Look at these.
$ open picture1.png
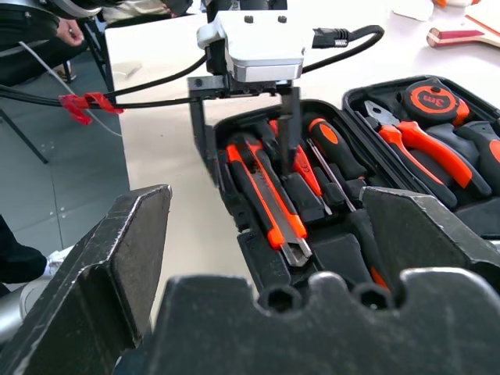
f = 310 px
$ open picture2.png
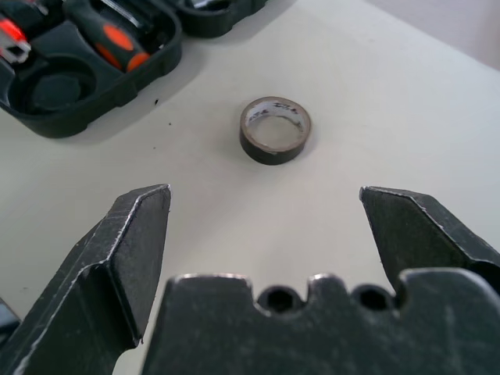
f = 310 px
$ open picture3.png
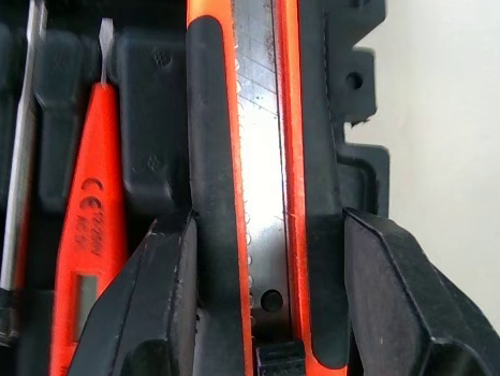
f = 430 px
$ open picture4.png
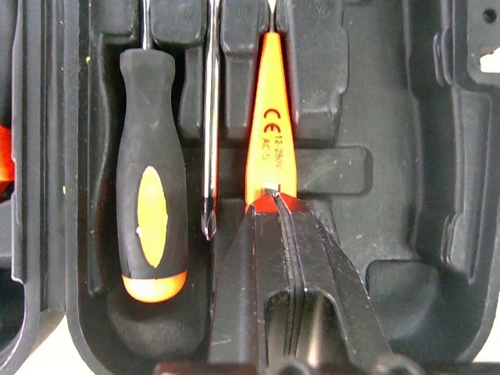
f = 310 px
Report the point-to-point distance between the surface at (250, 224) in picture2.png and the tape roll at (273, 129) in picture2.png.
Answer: 7.3 cm.
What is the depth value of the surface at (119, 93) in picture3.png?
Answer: 11.1 cm.
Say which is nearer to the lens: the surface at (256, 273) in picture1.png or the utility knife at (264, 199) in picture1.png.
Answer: The surface at (256, 273) in picture1.png.
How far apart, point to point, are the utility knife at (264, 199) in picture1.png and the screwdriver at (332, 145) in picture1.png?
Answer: 8.8 cm.
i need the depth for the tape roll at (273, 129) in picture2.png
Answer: 22.2 cm.
